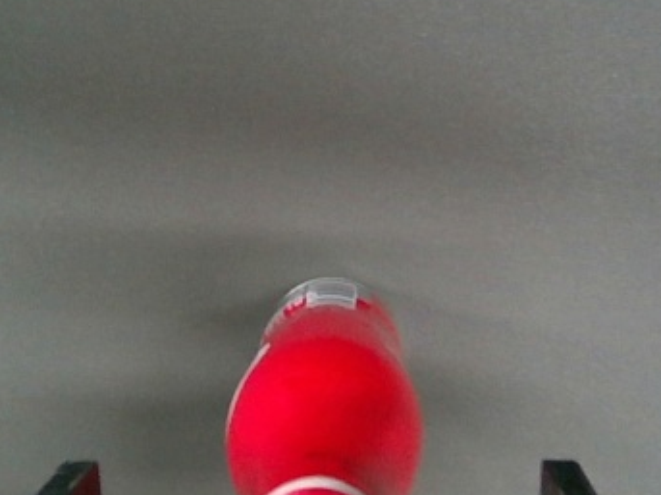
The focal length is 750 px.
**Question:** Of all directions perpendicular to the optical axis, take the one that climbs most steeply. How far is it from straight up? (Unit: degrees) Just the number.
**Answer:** 83

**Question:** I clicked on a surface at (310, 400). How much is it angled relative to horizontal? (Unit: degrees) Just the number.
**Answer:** 63

